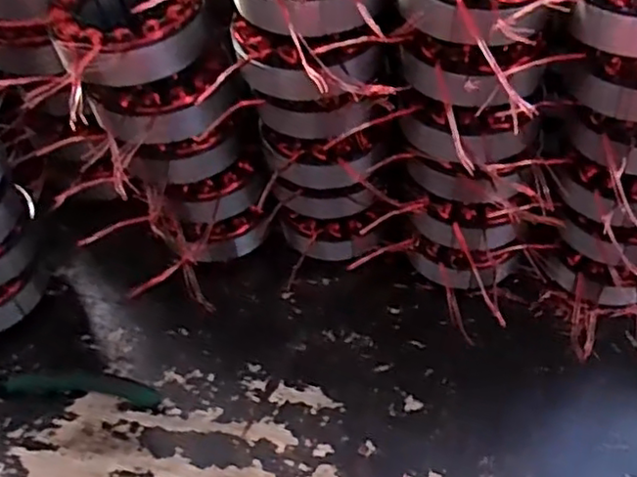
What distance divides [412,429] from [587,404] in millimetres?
115

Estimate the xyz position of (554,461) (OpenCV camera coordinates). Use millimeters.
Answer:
(143, 135, 385)

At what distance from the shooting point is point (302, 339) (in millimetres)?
458

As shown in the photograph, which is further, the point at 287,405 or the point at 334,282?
the point at 334,282

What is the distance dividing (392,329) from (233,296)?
0.117 m

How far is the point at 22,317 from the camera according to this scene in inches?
18.43

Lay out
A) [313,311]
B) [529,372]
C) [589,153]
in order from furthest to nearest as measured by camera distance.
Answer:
[313,311] > [529,372] > [589,153]

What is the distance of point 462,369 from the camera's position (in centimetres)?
42.9

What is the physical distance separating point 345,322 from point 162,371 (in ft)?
0.414

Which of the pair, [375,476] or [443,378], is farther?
[443,378]

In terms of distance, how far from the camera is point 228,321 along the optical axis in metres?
0.463

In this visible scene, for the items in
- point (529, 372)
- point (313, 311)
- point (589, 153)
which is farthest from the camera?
point (313, 311)

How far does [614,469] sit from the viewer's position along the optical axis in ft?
1.245

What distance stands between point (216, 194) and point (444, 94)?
182 mm

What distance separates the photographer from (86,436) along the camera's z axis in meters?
0.421

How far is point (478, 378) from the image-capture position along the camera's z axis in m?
0.424

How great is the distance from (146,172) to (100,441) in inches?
6.62

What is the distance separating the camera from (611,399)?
0.409 m

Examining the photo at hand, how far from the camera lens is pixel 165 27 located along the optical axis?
1.235 ft

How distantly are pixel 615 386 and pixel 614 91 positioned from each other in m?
0.191

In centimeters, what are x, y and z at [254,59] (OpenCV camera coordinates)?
(-3.3, -9.6, 36.1)

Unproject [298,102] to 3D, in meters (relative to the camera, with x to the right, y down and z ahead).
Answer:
(-0.010, -0.079, 0.386)

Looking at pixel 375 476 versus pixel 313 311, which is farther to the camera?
pixel 313 311
